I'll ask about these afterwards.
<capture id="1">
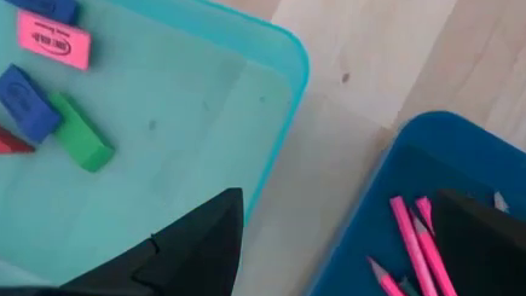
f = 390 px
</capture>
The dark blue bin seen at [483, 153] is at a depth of 184mm.
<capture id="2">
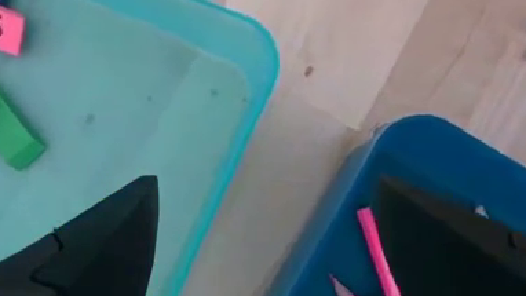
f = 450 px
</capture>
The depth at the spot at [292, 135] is 235mm.
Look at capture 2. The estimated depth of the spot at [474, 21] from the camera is 239mm.
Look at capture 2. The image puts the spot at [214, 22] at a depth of 226mm.
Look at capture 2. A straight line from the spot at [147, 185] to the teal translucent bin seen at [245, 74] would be 144mm long.
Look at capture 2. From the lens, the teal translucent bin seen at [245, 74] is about 233mm away.
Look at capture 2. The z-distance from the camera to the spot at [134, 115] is 231mm.
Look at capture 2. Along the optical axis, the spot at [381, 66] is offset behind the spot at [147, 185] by 139mm.
